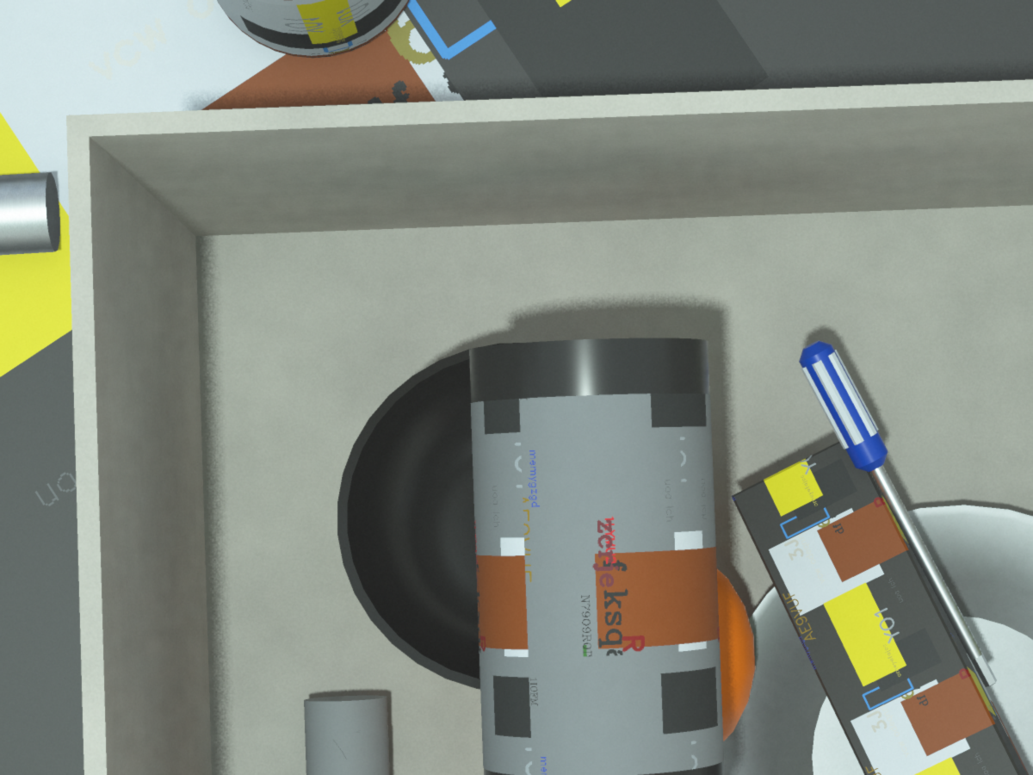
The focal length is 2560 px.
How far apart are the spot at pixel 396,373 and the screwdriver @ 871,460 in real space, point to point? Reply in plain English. I'd say 16.9 centimetres.
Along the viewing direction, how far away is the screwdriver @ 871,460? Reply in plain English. I'd estimate 78.9 centimetres.
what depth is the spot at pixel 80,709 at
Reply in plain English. I'd say 85.9 centimetres.
